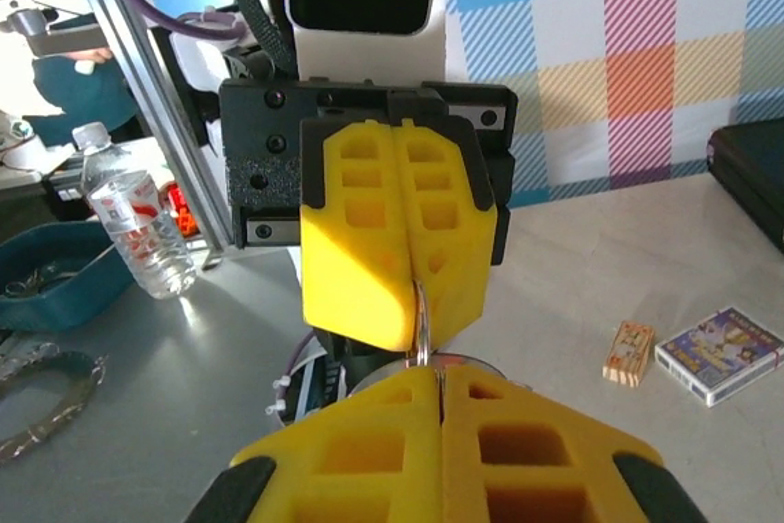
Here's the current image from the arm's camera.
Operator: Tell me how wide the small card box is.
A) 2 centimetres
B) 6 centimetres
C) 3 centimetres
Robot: B) 6 centimetres
